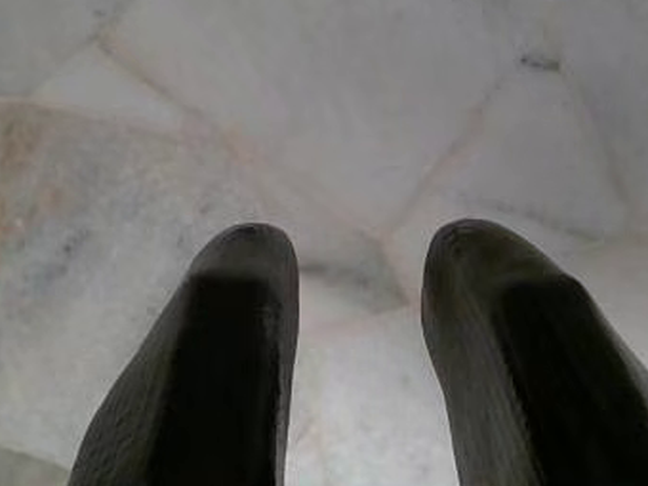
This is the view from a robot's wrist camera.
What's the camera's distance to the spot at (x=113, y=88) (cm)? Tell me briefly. Roughly 70.4 centimeters.
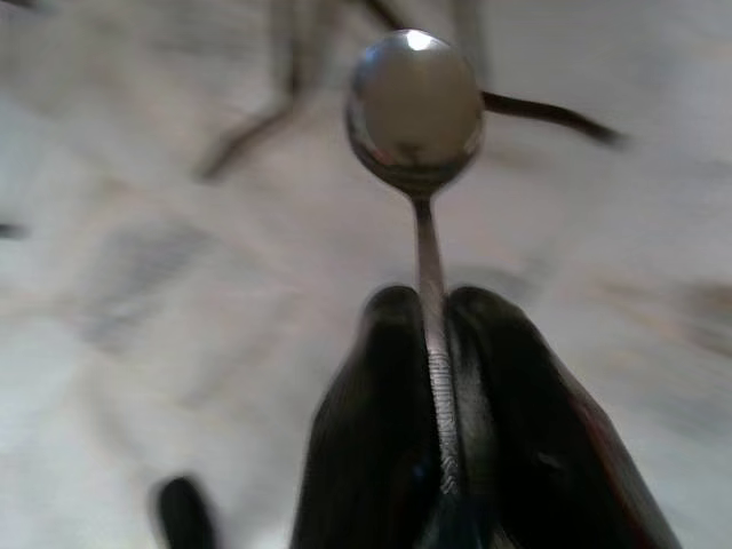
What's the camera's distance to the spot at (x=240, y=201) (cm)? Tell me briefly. Roughly 77.4 centimeters.
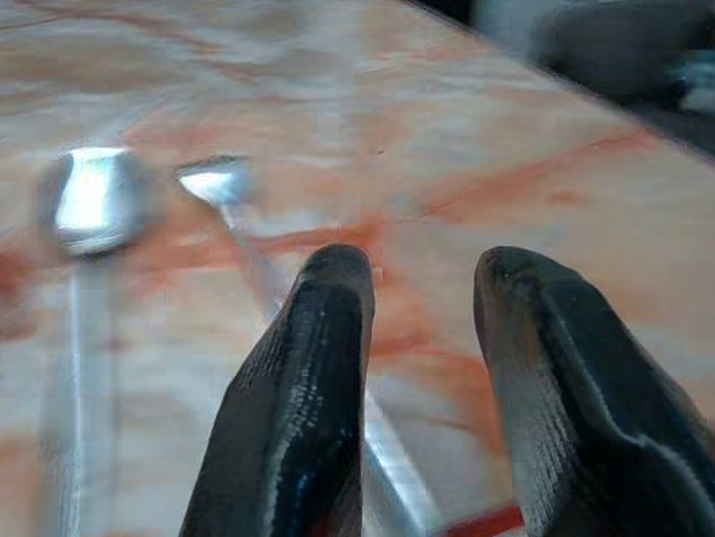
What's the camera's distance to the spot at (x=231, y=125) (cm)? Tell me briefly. Roughly 31.8 centimeters.
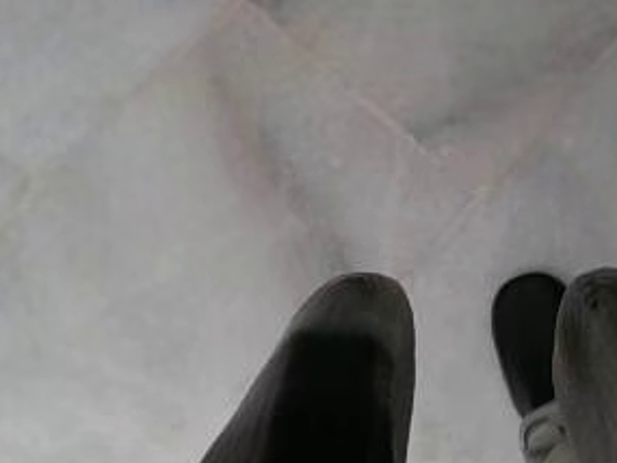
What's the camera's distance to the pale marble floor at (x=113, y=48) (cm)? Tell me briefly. Roughly 74.2 centimeters.
